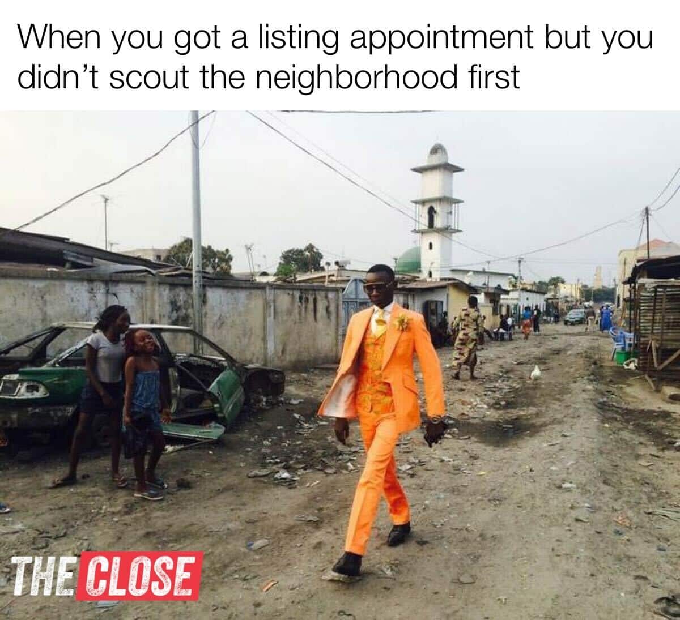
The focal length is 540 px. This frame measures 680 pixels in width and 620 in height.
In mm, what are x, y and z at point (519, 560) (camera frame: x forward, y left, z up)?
(3322, -1108, -1546)

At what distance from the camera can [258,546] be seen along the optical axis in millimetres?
3645

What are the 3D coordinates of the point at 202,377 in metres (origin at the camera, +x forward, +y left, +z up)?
(7.19, 1.83, -0.91)

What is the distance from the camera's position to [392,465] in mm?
3521

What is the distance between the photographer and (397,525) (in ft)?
11.8

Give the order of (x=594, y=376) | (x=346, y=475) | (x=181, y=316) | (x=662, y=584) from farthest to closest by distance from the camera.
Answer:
(x=594, y=376)
(x=181, y=316)
(x=346, y=475)
(x=662, y=584)

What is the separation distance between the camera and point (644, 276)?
13.2 meters

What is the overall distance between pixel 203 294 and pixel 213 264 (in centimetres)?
2548

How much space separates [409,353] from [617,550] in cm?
185

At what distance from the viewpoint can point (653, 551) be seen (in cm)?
349

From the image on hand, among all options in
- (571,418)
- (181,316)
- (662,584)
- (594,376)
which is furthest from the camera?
(594,376)

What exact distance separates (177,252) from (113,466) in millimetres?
31173

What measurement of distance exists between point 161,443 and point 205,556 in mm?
1345

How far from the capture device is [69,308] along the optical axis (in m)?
8.11

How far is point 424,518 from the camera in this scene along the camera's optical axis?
4.05 meters

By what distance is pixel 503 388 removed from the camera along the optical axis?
433 inches

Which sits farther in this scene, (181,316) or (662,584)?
(181,316)

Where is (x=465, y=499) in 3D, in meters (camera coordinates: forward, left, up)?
(4.46, -1.04, -1.57)

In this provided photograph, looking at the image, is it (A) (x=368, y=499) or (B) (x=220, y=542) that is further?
(B) (x=220, y=542)

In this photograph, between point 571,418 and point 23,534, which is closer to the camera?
point 23,534

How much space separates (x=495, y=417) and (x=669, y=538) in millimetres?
4508

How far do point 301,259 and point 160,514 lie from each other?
4832 centimetres

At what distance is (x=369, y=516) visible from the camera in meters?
3.07
